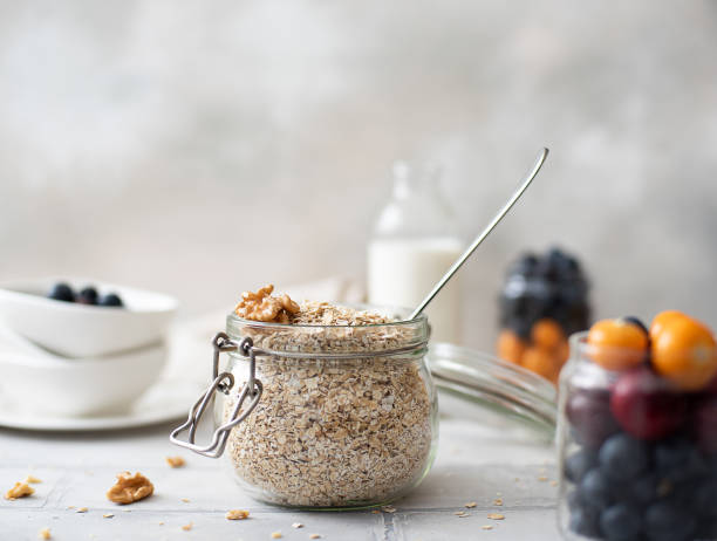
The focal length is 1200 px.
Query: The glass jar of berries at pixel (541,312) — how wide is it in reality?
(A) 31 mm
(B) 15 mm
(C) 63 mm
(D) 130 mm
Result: (C) 63 mm
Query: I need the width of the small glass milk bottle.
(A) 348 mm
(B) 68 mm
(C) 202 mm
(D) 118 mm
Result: (B) 68 mm
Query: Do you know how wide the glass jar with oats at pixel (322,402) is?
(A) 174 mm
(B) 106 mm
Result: (B) 106 mm
